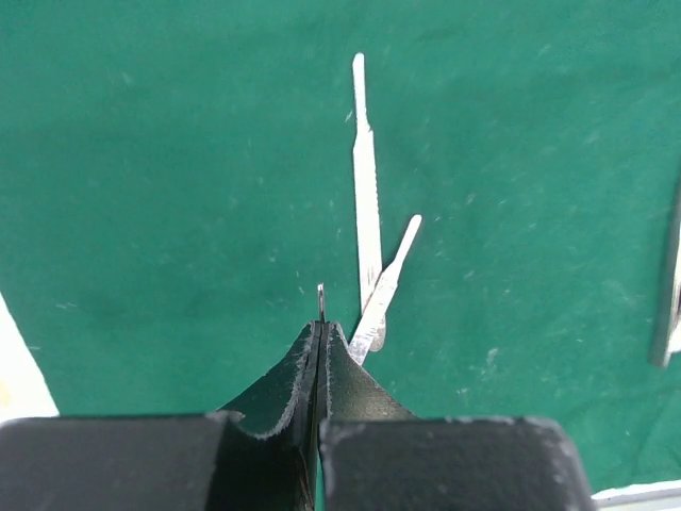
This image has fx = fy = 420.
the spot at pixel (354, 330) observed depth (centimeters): 20
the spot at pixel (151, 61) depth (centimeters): 15
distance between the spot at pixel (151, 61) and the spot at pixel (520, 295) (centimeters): 19
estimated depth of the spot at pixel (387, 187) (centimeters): 18
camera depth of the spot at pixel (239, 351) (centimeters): 20
